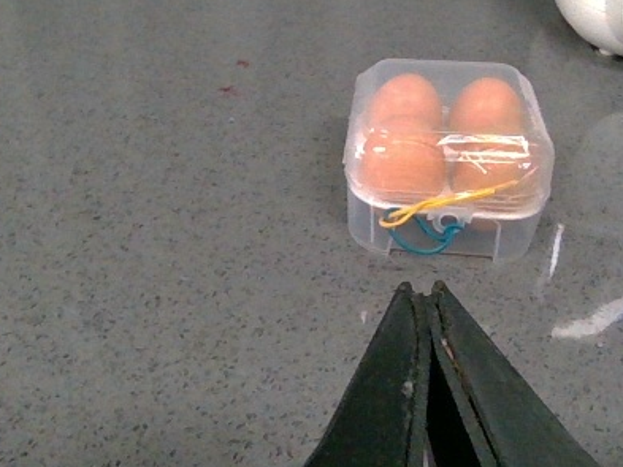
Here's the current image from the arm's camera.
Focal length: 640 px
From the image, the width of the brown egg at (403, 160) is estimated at 1.6 in.
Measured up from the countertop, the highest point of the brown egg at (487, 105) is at 2.5 in.
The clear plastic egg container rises 2.5 in from the countertop.
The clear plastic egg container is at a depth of 11.7 in.
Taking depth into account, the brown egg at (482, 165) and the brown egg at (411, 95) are 2.5 in apart.
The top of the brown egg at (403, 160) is 2.3 in above the countertop.
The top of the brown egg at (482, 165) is 2.3 in above the countertop.
